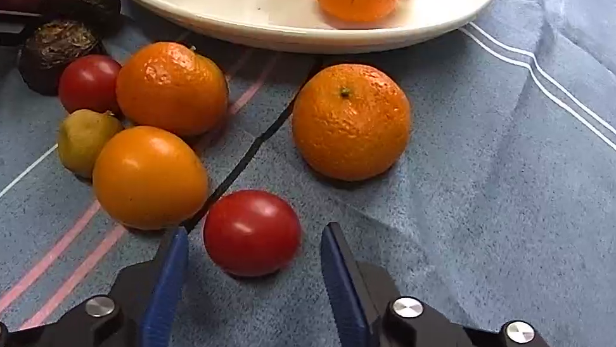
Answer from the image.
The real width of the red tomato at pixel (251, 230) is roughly 3 centimetres.
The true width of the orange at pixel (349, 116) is 4 centimetres.
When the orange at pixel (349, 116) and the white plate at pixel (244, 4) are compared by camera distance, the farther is the white plate.
